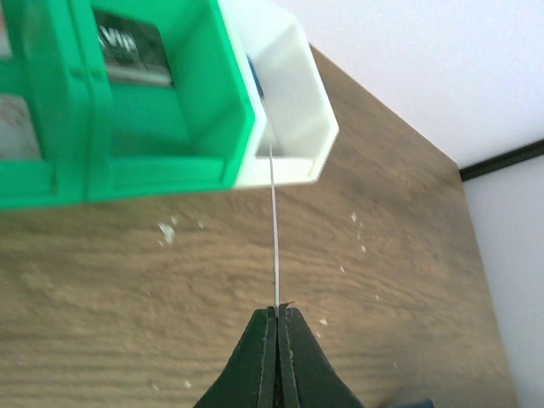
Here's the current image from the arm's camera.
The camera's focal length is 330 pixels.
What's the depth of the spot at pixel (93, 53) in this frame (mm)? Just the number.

185

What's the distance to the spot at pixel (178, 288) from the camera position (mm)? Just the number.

262

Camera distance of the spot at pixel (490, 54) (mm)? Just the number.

560

